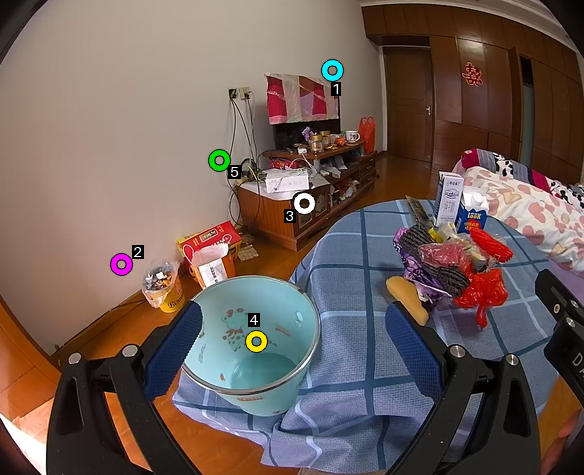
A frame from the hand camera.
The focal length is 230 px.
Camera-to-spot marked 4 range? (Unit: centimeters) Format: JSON {"estimate_cm": 47.0}
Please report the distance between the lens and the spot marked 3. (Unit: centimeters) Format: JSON {"estimate_cm": 139.1}
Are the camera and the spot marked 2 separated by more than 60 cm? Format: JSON {"estimate": true}
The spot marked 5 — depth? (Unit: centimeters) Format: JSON {"estimate_cm": 136.4}
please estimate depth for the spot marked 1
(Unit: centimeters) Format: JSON {"estimate_cm": 199.8}
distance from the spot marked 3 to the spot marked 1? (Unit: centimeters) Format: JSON {"estimate_cm": 176.3}
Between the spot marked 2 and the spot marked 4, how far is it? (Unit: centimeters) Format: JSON {"estimate_cm": 103.7}
